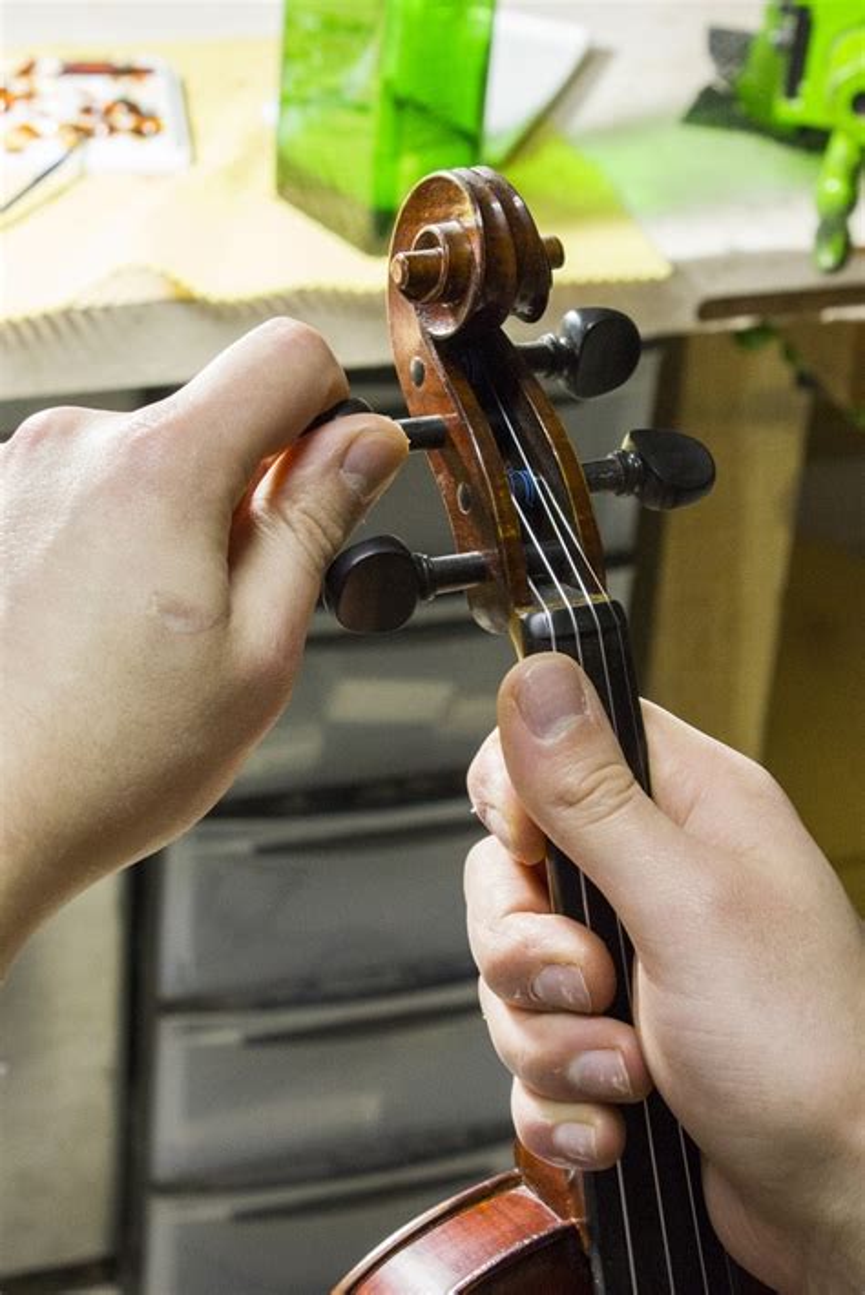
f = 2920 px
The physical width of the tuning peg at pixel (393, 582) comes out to 2.2 centimetres.
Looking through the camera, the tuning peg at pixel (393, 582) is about 70.6 centimetres away.
